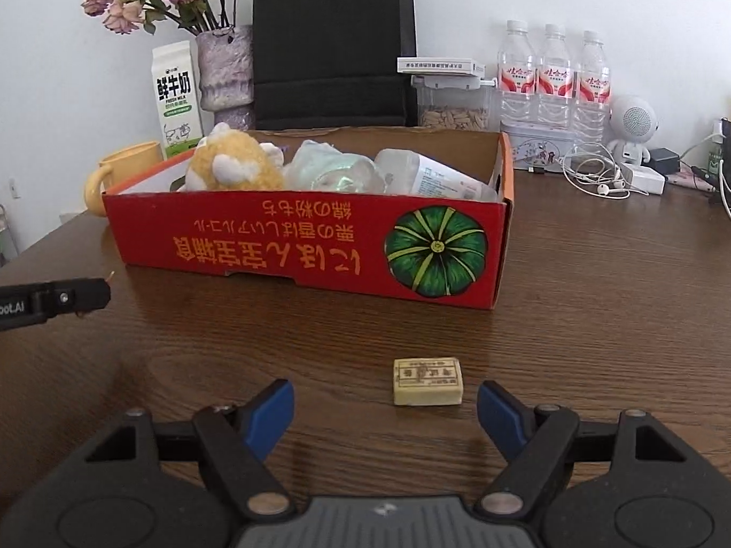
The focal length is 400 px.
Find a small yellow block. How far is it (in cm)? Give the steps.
Location: (428, 381)
Opposite edges: (393, 381), (463, 381)
Span in the image = 463 - 393 = 70 px
Actual span ≈ 3.2 cm
Distance from the camera = focal length · actual span / span in the image = 400 · 3.2 / 70 = 18.3 cm
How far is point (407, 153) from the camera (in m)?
0.263
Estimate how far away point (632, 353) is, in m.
0.199
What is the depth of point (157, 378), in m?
0.193
